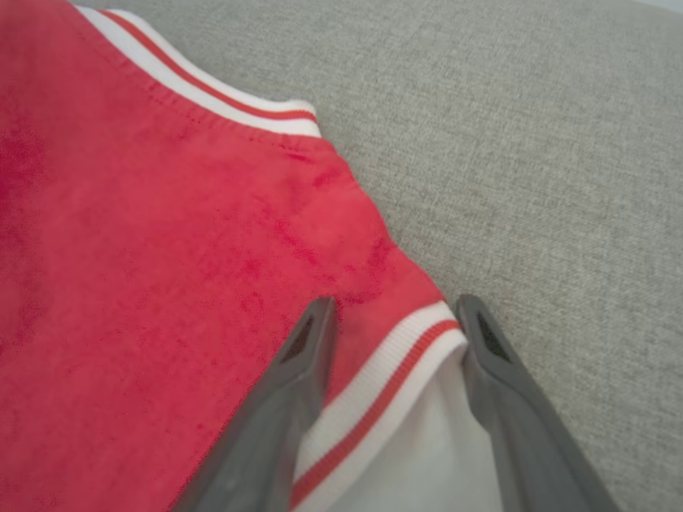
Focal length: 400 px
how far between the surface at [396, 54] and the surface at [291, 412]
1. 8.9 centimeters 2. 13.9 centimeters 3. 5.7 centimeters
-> 2.
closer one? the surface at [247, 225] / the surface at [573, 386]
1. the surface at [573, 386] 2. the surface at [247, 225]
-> 1.
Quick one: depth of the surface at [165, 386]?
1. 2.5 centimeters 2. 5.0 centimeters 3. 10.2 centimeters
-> 3.
